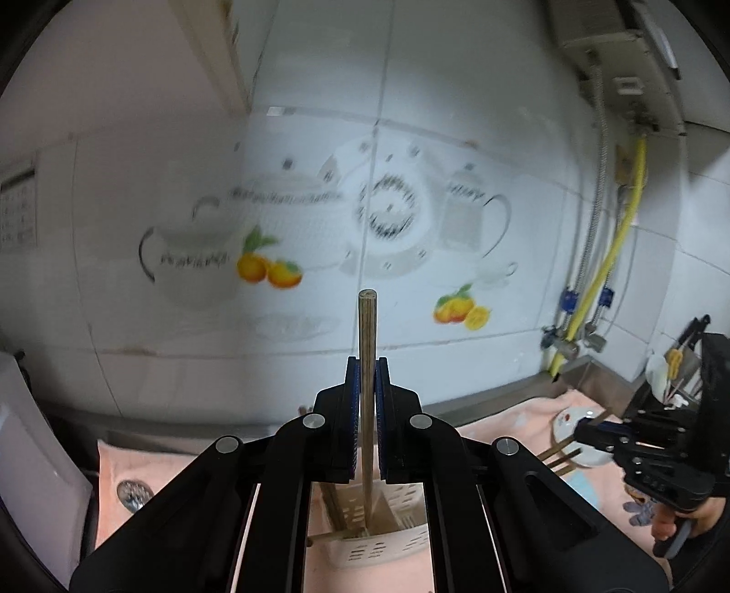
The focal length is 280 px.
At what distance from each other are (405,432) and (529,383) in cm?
50.9

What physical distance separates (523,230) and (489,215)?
0.073 metres

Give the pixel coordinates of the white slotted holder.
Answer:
[388, 538]

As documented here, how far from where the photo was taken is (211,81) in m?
0.171

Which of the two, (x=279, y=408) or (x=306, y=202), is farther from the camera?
(x=279, y=408)

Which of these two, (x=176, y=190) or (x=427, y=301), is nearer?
(x=176, y=190)

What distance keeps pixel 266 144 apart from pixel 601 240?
60.9 cm

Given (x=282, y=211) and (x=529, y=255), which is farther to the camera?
(x=529, y=255)

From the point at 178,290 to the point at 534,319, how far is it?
20.14 inches

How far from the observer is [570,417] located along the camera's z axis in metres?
0.475

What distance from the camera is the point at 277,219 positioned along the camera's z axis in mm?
245

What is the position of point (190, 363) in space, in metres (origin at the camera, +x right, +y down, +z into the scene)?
(-0.198, 0.077, 0.263)

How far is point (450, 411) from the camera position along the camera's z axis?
1.287ft

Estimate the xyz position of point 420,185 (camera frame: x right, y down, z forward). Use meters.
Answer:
(0.055, -0.116, 0.277)

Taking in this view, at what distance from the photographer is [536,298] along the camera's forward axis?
0.405 meters

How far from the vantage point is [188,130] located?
0.603ft

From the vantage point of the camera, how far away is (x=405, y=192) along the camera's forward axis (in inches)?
10.82

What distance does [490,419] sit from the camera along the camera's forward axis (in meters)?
0.427
